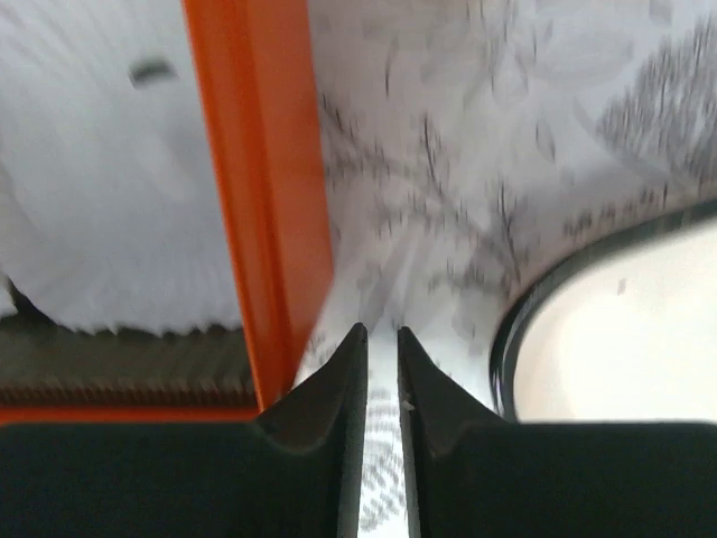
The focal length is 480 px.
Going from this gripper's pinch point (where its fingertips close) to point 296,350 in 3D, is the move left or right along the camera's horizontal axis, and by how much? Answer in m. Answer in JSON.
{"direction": "left", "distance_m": 0.023}

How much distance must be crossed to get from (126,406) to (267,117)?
74 mm

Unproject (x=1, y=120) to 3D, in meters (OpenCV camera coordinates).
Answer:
(-0.089, -0.037, 0.126)

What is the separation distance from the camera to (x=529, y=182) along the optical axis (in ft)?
0.414

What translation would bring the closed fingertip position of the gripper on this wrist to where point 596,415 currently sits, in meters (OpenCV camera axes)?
(0.070, 0.028, 0.003)

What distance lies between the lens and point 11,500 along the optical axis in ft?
0.104

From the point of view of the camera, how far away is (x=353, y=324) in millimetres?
149

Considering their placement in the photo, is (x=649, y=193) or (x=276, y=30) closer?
(x=276, y=30)

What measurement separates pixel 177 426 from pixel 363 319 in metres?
0.116

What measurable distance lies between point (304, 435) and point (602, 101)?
0.105 m

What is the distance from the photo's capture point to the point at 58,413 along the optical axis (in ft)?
0.378

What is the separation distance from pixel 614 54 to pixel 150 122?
114mm

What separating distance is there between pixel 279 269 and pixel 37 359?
0.077 meters

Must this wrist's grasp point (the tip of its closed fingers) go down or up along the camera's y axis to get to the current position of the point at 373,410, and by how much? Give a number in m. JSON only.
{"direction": "down", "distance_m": 0.029}

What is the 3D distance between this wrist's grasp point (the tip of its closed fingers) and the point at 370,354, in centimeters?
1.1

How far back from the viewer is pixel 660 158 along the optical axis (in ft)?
0.392

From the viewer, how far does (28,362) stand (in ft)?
0.431

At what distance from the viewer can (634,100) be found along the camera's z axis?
115 mm

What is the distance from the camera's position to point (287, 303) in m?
0.109

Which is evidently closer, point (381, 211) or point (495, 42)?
point (495, 42)

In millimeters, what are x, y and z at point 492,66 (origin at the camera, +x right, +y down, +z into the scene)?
(33, -49, 115)

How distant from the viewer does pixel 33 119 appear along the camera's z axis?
12.5 cm

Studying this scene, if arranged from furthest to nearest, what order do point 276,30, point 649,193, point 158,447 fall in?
point 649,193
point 276,30
point 158,447

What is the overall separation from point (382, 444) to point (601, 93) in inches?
5.15

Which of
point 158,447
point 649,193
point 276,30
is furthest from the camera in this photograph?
point 649,193

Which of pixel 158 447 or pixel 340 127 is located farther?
pixel 340 127

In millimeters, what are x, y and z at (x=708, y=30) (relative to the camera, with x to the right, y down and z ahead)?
(82, -56, 107)
